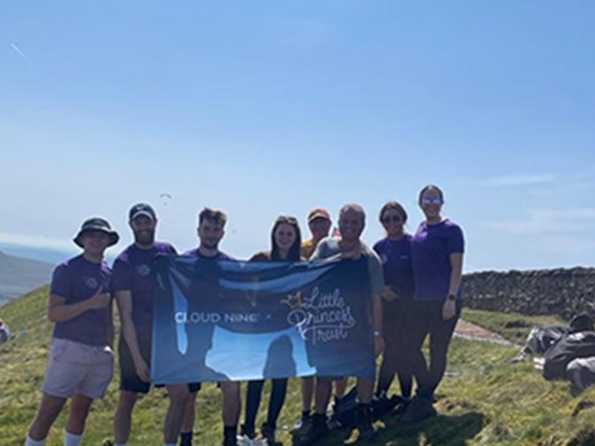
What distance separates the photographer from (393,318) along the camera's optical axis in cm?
1092

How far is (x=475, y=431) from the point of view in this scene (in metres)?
9.12

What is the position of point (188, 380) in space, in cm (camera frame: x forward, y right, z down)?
(932, -169, 245)

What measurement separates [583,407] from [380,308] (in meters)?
3.37

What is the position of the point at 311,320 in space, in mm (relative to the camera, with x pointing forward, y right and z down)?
(10702, 240, 1731)

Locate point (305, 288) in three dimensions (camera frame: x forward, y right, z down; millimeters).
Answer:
(10717, 128, 1174)

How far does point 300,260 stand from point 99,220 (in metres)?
3.62

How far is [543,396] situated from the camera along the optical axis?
1016cm

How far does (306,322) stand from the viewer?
1068 centimetres

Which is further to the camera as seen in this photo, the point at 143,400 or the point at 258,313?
the point at 143,400

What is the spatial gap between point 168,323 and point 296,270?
239 cm

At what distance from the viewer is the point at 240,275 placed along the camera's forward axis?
407 inches

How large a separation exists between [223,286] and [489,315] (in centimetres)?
2100

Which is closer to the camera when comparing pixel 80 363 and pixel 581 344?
pixel 80 363

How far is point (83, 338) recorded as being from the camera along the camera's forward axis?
28.0ft

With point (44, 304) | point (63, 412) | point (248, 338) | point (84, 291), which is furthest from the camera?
point (44, 304)

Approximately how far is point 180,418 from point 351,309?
3.48 meters

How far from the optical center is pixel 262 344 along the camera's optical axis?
10.3 meters

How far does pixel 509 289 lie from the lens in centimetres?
3080

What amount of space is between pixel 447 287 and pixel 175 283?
4.44 metres

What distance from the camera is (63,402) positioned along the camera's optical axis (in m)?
8.72

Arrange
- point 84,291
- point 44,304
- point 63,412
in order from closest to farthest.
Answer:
point 84,291, point 63,412, point 44,304

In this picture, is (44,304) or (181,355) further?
(44,304)
